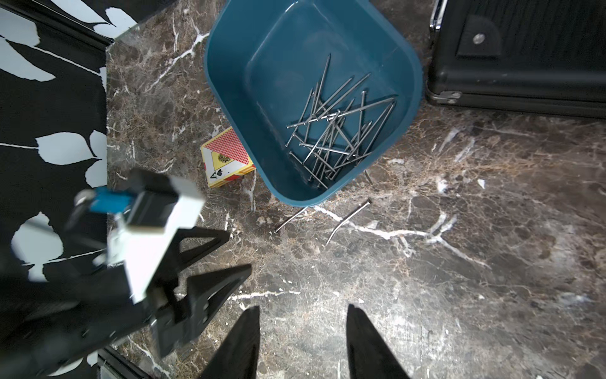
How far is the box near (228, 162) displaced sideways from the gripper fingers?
It's 10.8 centimetres to the left.
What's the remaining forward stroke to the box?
I'd say 23.6 centimetres.
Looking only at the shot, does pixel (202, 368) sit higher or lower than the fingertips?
In the shot, pixel (202, 368) appears lower than the fingertips.
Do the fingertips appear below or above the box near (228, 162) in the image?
The fingertips appear below the box near (228, 162) in the image.
